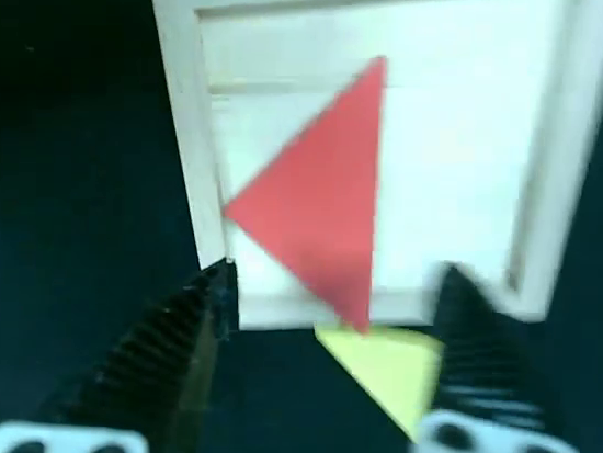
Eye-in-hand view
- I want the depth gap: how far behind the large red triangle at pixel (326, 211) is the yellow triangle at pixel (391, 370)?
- 4 cm.
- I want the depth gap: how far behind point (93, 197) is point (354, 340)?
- 3 cm.
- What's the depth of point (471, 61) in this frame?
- 15 cm.
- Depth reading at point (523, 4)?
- 14 cm.
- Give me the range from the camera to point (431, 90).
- 15 cm.
